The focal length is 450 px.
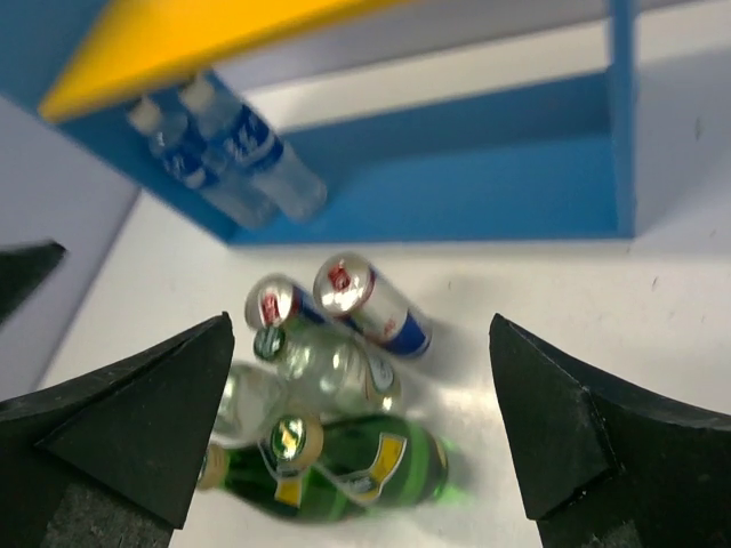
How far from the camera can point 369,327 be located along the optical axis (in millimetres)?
356

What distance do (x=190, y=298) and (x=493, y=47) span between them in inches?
20.87

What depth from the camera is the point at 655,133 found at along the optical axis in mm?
423

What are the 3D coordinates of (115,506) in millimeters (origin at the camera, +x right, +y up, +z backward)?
(-49, -45, -85)

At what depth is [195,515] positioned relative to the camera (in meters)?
0.477

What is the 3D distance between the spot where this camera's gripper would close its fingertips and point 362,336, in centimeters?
22.0

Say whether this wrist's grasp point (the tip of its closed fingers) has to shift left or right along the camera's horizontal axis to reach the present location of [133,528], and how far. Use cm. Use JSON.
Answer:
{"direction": "left", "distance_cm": 4.4}

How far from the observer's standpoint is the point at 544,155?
1.501 feet

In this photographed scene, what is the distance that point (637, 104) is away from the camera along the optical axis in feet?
1.457

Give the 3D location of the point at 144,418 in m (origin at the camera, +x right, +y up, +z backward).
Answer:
(-0.049, -0.031, -0.094)

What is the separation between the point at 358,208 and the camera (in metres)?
0.548

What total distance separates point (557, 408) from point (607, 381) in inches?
0.43

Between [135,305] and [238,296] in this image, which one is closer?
[238,296]

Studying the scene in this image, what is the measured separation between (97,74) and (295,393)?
0.333 meters

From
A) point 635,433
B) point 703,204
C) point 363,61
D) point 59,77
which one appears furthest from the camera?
point 363,61

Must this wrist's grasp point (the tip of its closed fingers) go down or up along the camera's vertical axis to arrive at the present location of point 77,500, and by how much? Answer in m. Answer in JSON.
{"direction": "down", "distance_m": 0.020}

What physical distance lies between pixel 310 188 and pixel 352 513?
35.5cm

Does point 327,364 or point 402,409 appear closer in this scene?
point 327,364

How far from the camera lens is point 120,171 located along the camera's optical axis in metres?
0.494

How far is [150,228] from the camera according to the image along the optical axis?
773 millimetres

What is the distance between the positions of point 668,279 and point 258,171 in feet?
1.336

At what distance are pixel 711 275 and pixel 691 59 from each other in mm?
235

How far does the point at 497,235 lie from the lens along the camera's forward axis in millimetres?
445

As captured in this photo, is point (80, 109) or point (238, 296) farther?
point (238, 296)

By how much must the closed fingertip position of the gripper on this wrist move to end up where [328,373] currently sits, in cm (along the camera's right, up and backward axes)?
(-2.9, -5.7, -18.2)

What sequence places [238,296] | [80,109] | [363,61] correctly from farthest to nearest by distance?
[363,61] → [238,296] → [80,109]

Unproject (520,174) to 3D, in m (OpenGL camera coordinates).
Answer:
(0.150, 0.100, -0.462)
